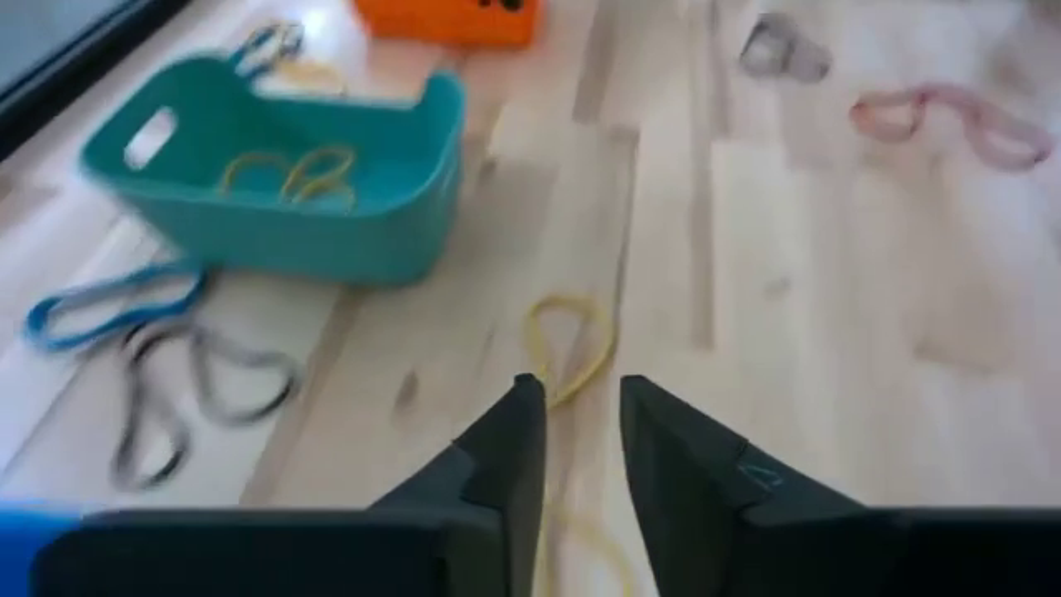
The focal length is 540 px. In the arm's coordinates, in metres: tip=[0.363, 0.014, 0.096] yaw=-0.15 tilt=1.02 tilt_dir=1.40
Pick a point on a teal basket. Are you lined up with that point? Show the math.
Teal basket: pixel (370, 242)
Spot straight below the gripper: (558, 540)
Error right in the picture ~ -0.077 m
Error up in the picture ~ 0.103 m
Picture right, in the arm's axes = (cos(yaw), sin(yaw)) = (cos(-0.15), sin(-0.15)) = (0.989, -0.149)
Picture up, in the arm's axes = (-sin(yaw), cos(yaw)) = (0.149, 0.989)
Move = error right * picture right + error up * picture up = -0.077 * (0.989, -0.149) + 0.103 * (0.149, 0.989) = (-0.061, 0.113) m
Goal = tip + move = (0.363, 0.014) + (-0.061, 0.113) = (0.302, 0.127) m
Distance to move = sqrt((-0.061)**2 + 0.113**2) = 0.128 m
Lined up (within 0.02 m)? 0.128 >= 0.02, so no
